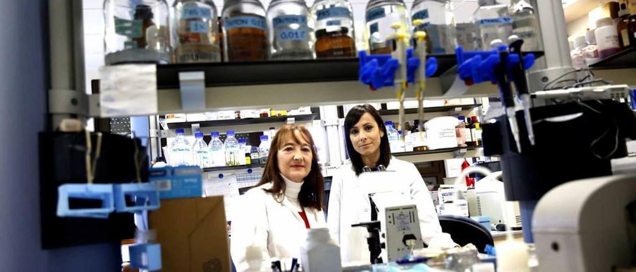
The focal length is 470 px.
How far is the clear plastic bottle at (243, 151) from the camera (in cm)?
403.1
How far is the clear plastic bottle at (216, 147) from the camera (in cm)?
398.8
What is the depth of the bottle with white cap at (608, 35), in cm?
151.4
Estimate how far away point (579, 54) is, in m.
1.661
